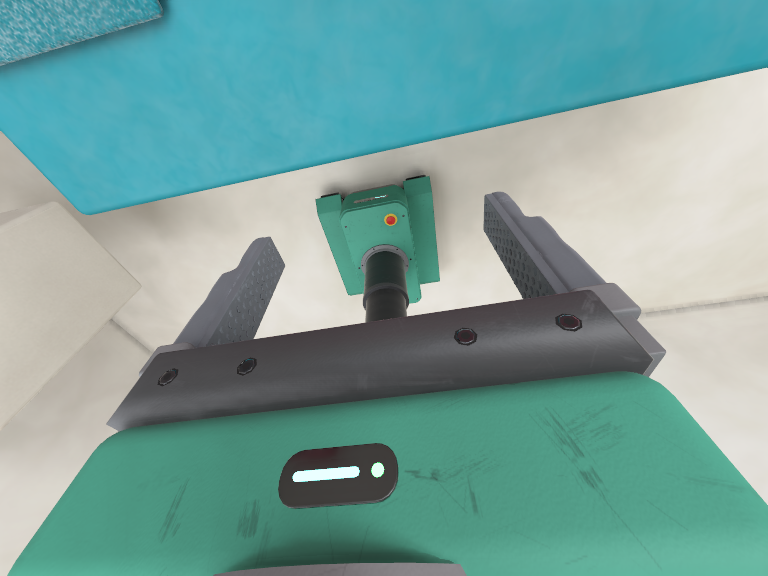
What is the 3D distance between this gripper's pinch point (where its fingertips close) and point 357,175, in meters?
1.107

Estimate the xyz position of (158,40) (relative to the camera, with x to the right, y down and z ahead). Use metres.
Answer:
(-0.278, -0.305, 0.348)

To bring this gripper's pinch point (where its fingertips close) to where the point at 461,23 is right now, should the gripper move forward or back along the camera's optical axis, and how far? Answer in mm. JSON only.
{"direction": "forward", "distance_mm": 192}

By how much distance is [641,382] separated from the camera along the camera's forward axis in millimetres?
46

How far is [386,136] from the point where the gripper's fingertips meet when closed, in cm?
33.5

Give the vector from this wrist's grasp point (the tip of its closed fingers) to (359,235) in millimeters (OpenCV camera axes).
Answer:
(-90, -171, 925)

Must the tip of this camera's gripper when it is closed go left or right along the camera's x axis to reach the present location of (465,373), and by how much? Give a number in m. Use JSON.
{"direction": "right", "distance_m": 0.019}

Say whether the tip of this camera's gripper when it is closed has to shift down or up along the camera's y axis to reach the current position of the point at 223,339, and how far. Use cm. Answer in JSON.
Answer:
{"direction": "down", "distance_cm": 4.8}

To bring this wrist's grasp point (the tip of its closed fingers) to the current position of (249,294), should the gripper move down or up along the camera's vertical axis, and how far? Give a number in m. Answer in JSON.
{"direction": "down", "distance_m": 0.032}

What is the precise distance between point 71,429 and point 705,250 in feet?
10.948

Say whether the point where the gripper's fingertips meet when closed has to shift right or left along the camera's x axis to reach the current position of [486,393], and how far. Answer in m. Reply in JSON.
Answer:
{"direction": "right", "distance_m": 0.022}

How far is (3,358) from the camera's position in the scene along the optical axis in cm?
68.0

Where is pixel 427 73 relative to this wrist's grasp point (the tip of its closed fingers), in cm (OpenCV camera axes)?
(6.2, -25.4, 22.3)

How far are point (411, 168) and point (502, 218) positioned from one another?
112.9 cm

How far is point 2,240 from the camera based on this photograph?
710mm

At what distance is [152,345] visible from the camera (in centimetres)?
185.7

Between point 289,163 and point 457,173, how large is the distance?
0.894 meters

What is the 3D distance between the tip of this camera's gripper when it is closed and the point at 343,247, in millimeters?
1109

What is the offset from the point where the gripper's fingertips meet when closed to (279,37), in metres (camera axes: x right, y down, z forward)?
(-0.125, -0.280, 0.198)

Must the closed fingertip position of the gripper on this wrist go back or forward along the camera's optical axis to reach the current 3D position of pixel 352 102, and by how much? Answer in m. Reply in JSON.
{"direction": "forward", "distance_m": 0.243}
